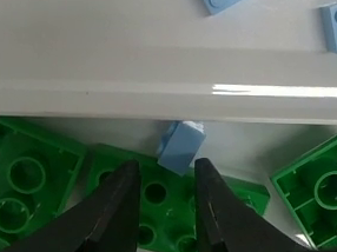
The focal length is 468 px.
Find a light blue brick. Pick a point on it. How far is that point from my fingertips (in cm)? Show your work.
Where the fingertips would meet: at (166, 168), depth ≈ 14.9 cm
Light blue brick: at (180, 144), depth ≈ 15.4 cm
Forward = object depth - fingertip depth = 15.4 - 14.9 = 0.5 cm
Right of the fingertips ≈ 0.5 cm
Down from the fingertips ≈ -0.7 cm
Total distance = sqrt(forward^2 + right^2 + down^2) = sqrt(0.5^2 + 0.5^2 + (-0.7)^2) = 1.0 cm
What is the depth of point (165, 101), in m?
0.160
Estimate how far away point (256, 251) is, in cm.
7.6
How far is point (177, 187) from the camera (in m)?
0.159
